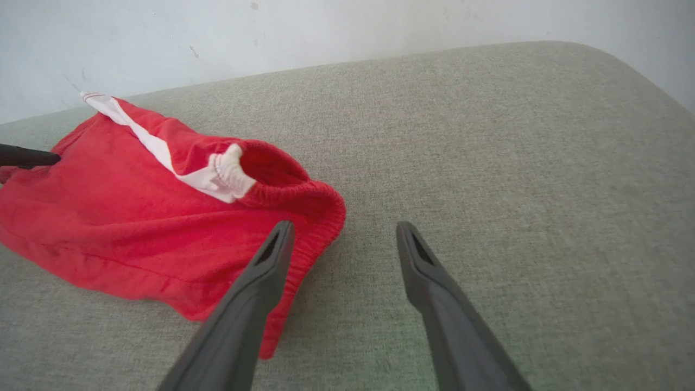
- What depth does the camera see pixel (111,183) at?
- 7.3 in
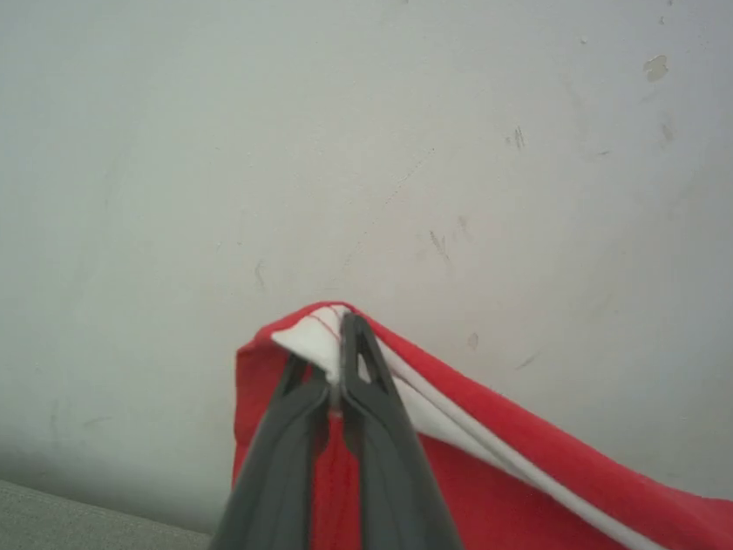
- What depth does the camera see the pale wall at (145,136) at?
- 11.5 in
